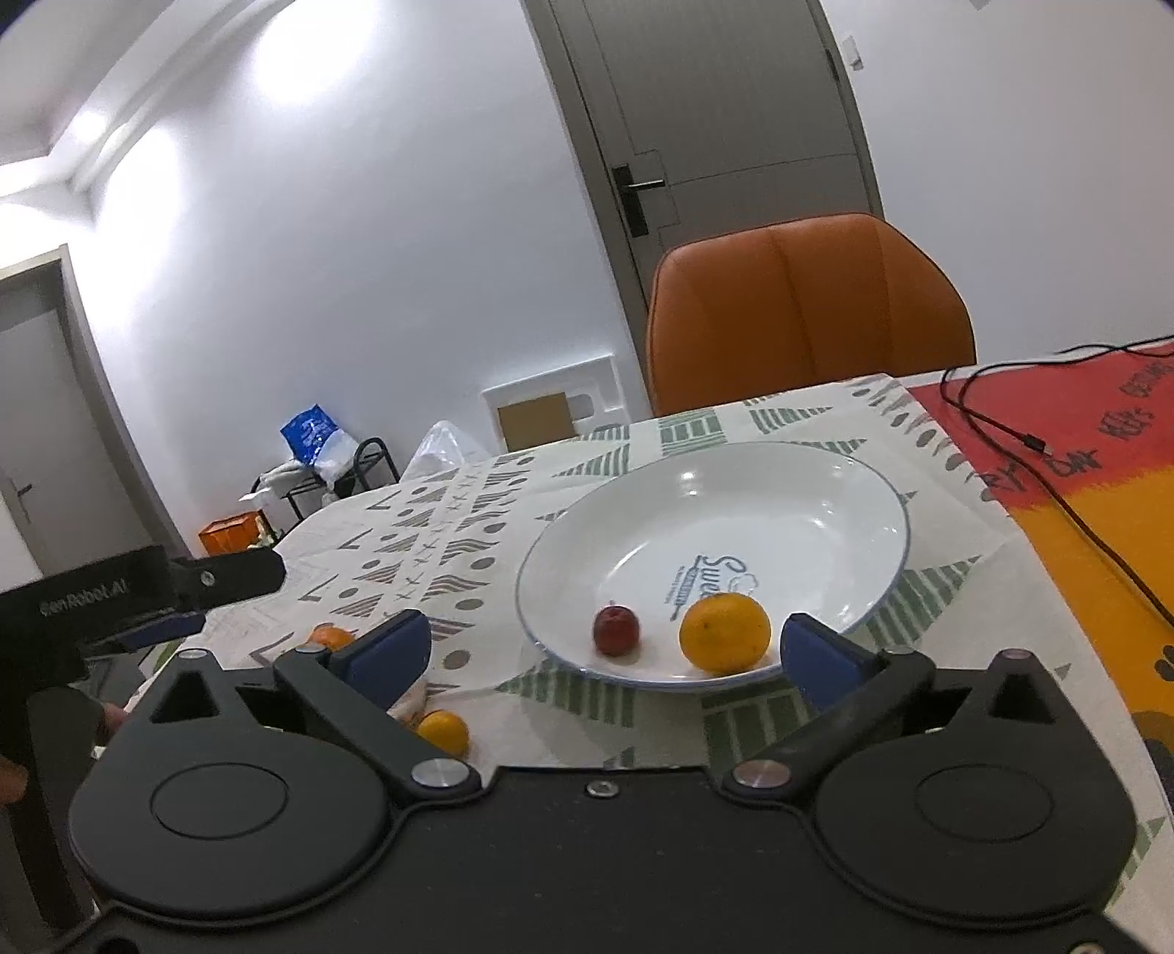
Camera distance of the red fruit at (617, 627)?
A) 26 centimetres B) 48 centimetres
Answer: A
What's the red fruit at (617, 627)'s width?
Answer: 2 centimetres.
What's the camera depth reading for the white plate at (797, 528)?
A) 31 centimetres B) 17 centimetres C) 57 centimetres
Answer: A
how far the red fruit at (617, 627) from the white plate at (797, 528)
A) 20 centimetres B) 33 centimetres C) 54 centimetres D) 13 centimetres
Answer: D
